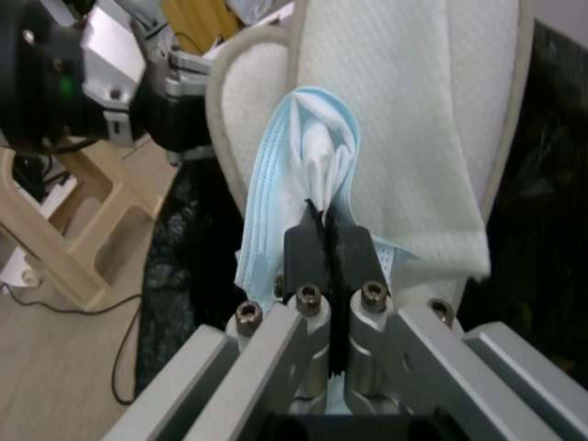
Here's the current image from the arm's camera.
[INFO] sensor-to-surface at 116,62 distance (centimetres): 17.6
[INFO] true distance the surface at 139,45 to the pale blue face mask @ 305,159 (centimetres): 13.2
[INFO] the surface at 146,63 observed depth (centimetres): 18.5
